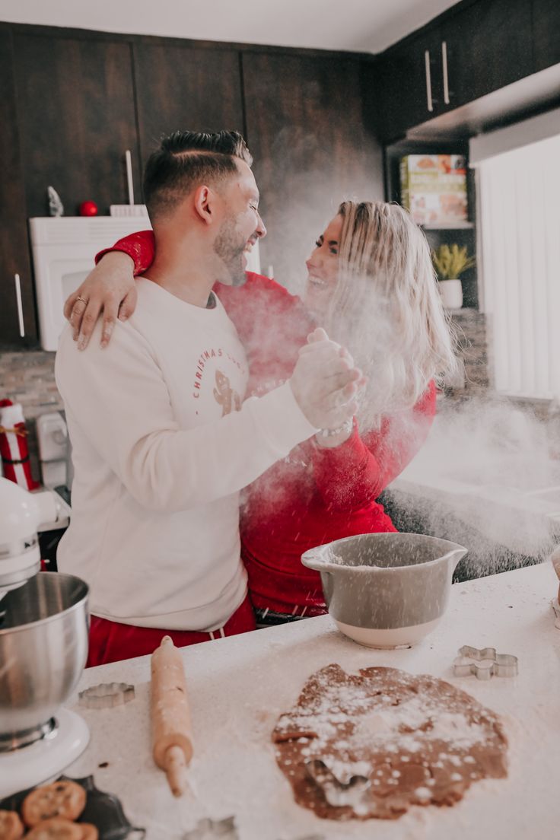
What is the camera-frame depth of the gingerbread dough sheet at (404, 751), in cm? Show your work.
Edges: (272, 740), (507, 740)
Actual size parallel to the image plane ≈ 26.0 cm
Apparent size = 507 - 272 = 235 px
Focal length ≈ 730 px
Distance from the camera = focal length × actual size / apparent size = 730 × 26.0 / 235 = 80.8 cm
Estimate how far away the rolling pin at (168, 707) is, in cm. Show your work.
Edges: (163, 637), (177, 797)
Actual size parallel to the image plane ≈ 18.2 cm
Apparent size = √((177 - 163)² + (797 - 637)²) = 161 px
Distance from the camera = focal length × actual size / apparent size = 730 × 18.2 / 161 = 82.5 cm
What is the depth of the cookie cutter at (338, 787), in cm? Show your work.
Edges: (306, 765), (369, 787)
Actual size parallel to the image plane ≈ 6.7 cm
Apparent size = √((369 - 306)² + (787 - 765)²) = 67 px
Distance from the camera = focal length × actual size / apparent size = 730 × 6.7 / 67 = 73.0 cm
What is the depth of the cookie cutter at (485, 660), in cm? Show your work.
Edges: (454, 662), (518, 668)
Actual size parallel to the image plane ≈ 8.6 cm
Apparent size = √((518 - 454)² + (668 - 662)²) = 64 px
Distance from the camera = focal length × actual size / apparent size = 730 × 8.6 / 64 = 98.1 cm
